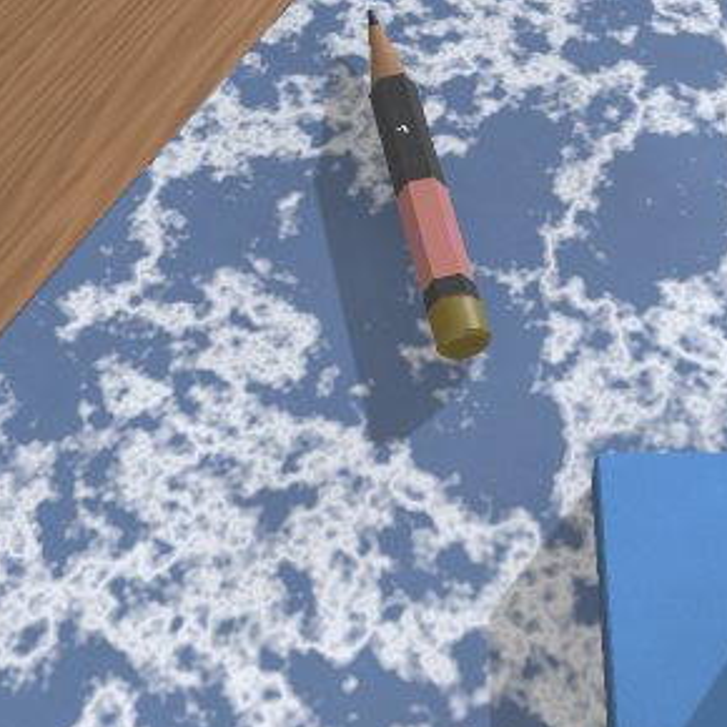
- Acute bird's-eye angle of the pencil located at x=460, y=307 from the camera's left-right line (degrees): 79
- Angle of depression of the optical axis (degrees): 61
